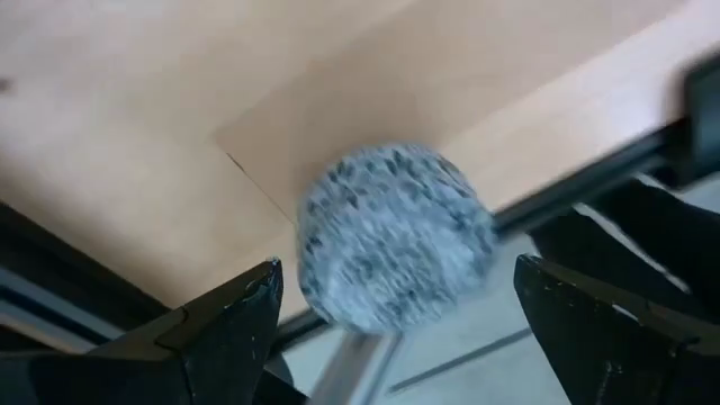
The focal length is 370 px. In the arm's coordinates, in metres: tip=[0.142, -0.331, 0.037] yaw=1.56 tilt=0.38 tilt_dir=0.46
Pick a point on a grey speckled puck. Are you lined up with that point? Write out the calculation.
Grey speckled puck: at (394, 236)
Going straight down, the gripper lands at: (396, 269)
Gap right in the image: about -0.002 m
Gap up in the image: about 0.016 m
Image right, in the arm's axes = (cos(yaw), sin(yaw)) = (cos(1.56), sin(1.56)) = (0.011, 1.000)
Image up, in the arm's axes = (-sin(yaw), cos(yaw)) = (-1.000, 0.011)
Move = gap right * image right + gap up * image up = -0.002 * (0.011, 1.000) + 0.016 * (-1.000, 0.011) = (-0.016, -0.002) m
New position = tip + move = (0.142, -0.331) + (-0.016, -0.002) = (0.126, -0.333) m
Distance to move = sqrt((-0.016)^2 + (-0.002)^2) = 0.016 m
Lined up (within 0.02 m)? 0.016 < 0.02, so yes
